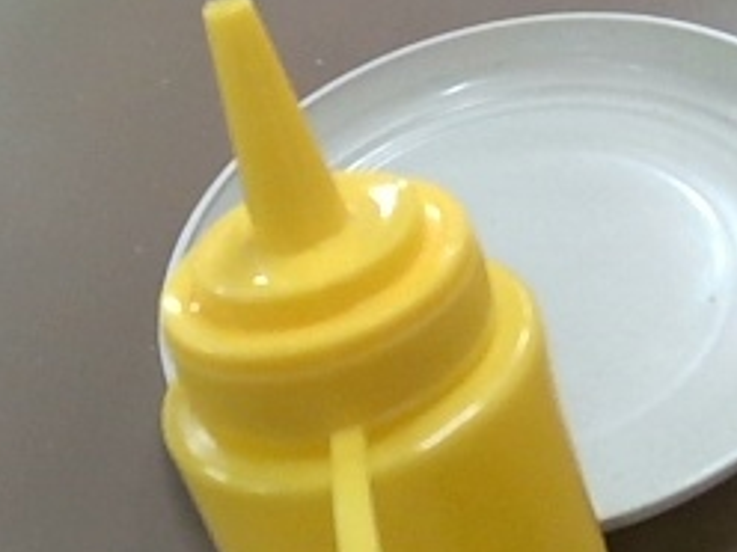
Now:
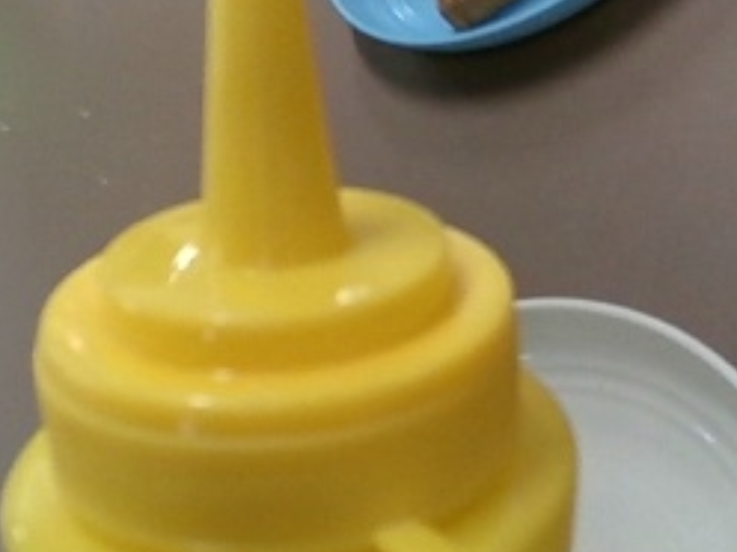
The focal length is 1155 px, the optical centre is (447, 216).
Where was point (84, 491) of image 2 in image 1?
moved
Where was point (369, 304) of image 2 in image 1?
moved
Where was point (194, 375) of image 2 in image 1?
moved
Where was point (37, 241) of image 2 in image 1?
out of view
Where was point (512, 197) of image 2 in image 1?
out of view
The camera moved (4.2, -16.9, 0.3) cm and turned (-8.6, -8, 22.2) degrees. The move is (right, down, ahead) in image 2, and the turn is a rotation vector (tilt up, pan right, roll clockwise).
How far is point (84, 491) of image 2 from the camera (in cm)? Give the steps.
Same point in image 1: it moved, so can't triangulate
Depth by eye: about 8.9 cm
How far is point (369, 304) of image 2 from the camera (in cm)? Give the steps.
Same point in image 1: it moved, so can't triangulate
Depth by eye: about 8.8 cm
